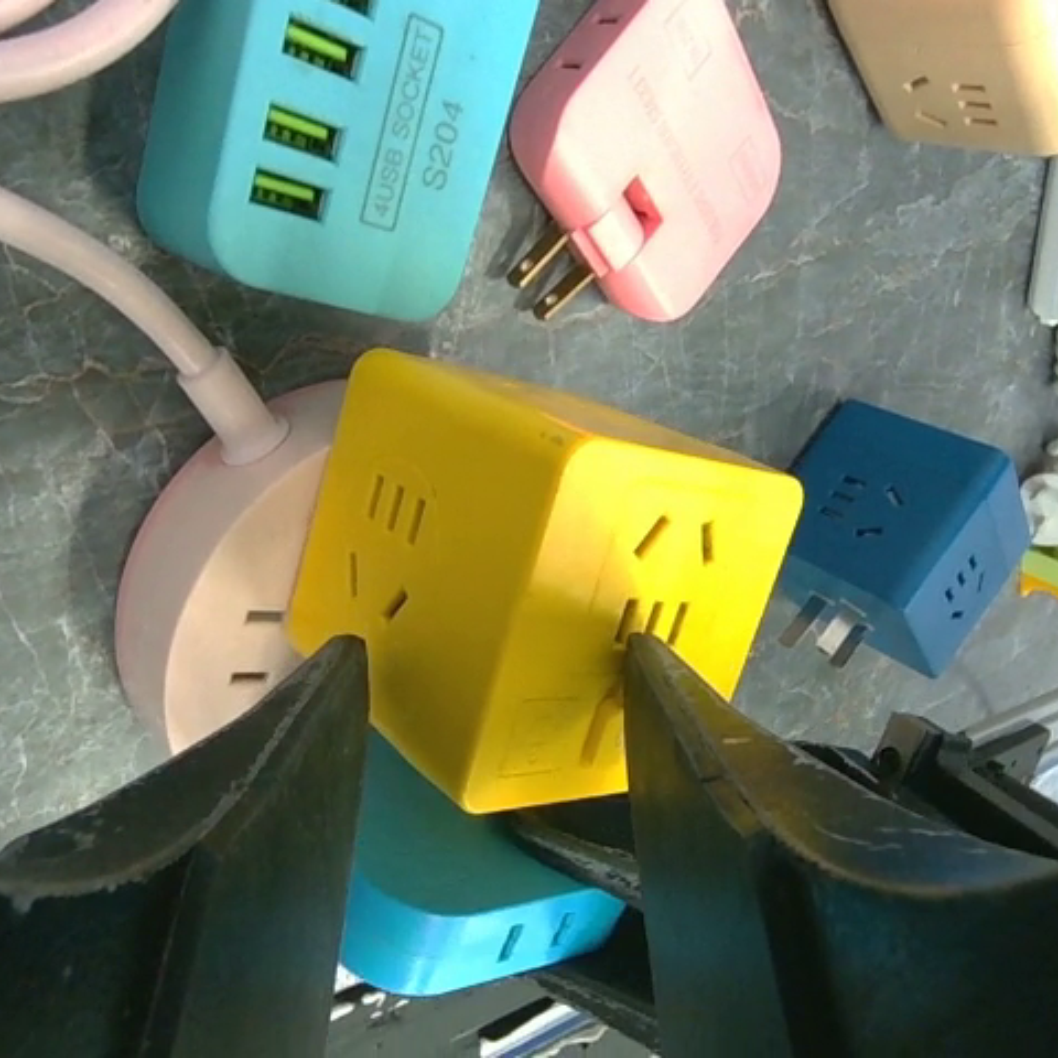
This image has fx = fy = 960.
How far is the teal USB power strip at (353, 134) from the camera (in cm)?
15.4
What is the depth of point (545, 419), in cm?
13.1
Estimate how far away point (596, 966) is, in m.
0.172
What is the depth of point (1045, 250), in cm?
35.7
